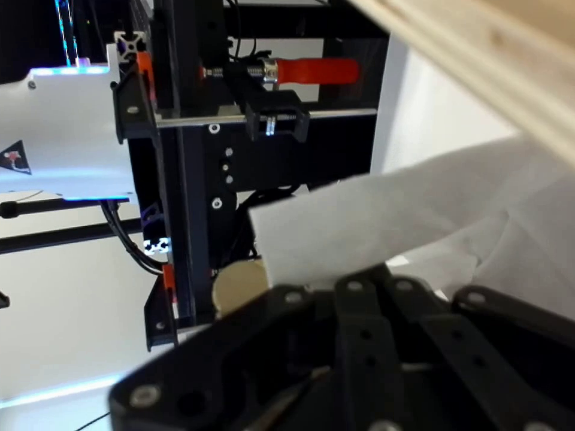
Q1. How far away from the viewer does the spot at <163, 95> sit (m)? Answer in JSON.
A1. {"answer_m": 0.328}

Q2. Give the depth of the spot at <372, 392> relative to the camera. (in m) Answer in JSON.
A2. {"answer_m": 0.078}

Q3. Estimate the camera's range to the spot at <91, 46>. (in m) Answer in JSON.
A3. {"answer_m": 0.787}

Q4. What distance separates the spot at <129, 191> from the camera (m)? Answer in JSON.
A4. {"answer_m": 0.488}

Q5. Work out which of the spot at <379, 389> and the spot at <45, 346> is closer to the camera. Answer in JSON.
A5. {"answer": "spot at <379, 389>"}

Q6. In this picture, how far from the camera is the spot at <417, 412> (m)? Answer in JSON.
A6. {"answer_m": 0.079}

